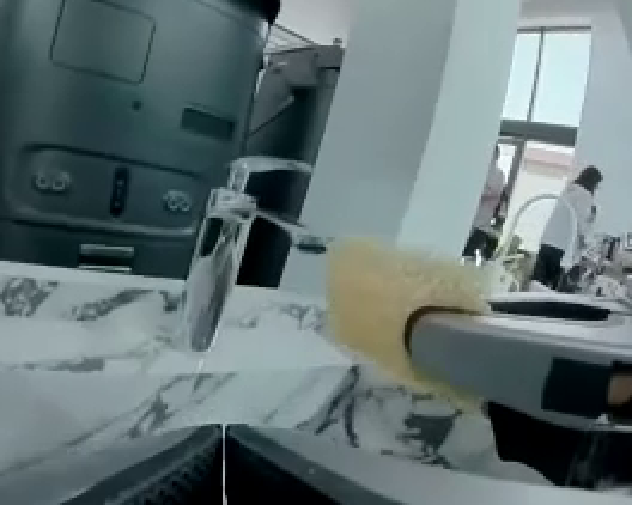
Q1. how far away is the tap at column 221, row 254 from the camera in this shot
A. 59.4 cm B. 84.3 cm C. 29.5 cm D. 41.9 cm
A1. C

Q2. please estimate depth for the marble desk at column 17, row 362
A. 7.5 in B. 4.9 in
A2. A

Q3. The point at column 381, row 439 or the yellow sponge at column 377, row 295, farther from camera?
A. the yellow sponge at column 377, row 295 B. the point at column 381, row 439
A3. B

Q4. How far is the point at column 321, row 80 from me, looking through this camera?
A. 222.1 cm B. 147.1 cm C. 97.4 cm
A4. C

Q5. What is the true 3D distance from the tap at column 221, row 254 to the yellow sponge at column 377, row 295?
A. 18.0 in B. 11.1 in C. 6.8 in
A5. C

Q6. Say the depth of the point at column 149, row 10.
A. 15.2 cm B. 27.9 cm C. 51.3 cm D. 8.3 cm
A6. C

